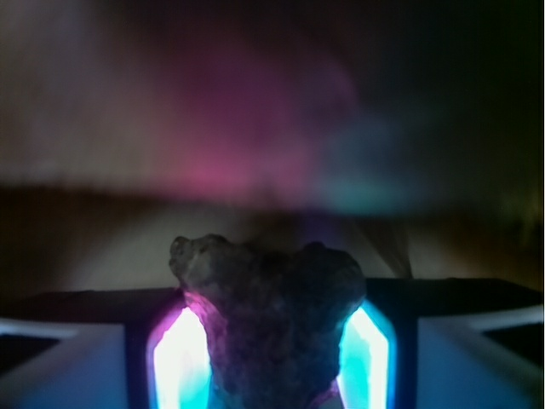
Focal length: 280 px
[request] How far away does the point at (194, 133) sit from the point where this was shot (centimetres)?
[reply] 8.3 cm
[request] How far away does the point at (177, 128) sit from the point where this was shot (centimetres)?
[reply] 8.2 cm
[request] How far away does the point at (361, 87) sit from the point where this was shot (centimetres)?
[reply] 8.2 cm
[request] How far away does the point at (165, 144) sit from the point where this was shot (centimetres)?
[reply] 8.2 cm
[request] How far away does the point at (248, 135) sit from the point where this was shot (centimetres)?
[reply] 8.3 cm
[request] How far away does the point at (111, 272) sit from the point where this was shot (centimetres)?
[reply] 8.4 cm
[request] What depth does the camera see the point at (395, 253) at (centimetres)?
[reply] 8.6 cm
